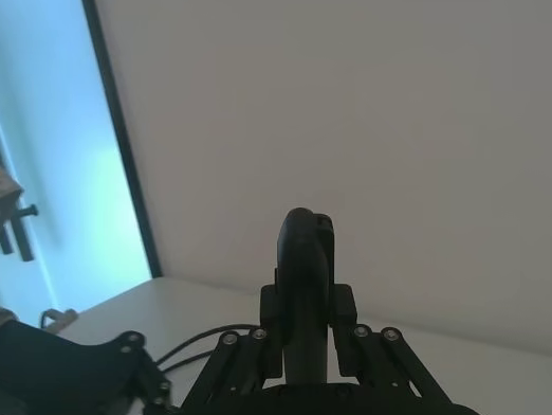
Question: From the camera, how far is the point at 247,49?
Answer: 59.6 cm.

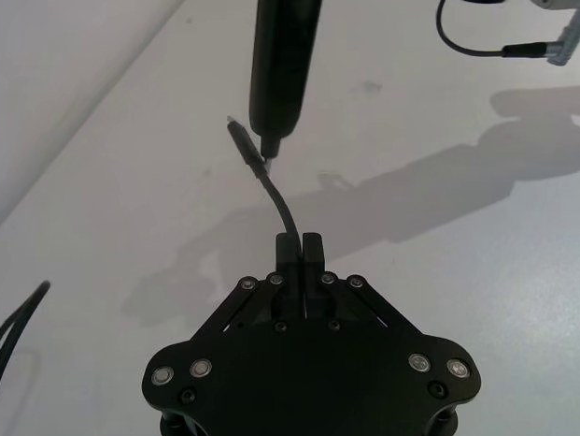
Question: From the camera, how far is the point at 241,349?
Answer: 11.0 cm.

